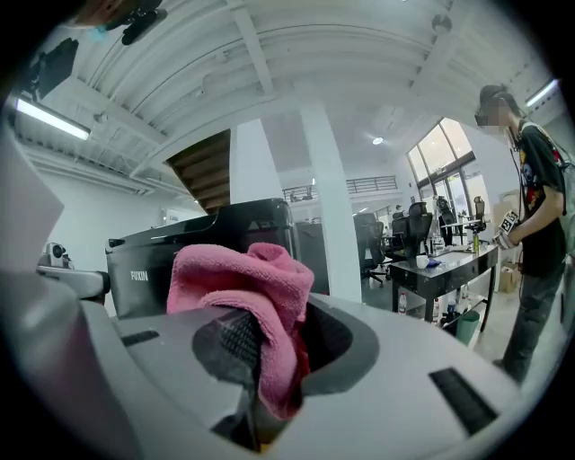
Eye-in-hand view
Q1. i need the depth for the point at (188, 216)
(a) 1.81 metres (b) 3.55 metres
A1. (b)

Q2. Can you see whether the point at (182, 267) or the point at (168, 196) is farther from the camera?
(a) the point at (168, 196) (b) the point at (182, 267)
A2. (a)

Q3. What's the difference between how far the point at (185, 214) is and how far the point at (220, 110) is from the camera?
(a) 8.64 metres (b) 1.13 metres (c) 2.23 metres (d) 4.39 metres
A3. (c)

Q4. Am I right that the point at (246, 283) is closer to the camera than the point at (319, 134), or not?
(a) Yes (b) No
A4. (a)

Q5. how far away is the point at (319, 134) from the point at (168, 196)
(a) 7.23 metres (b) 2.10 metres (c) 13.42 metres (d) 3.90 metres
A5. (d)

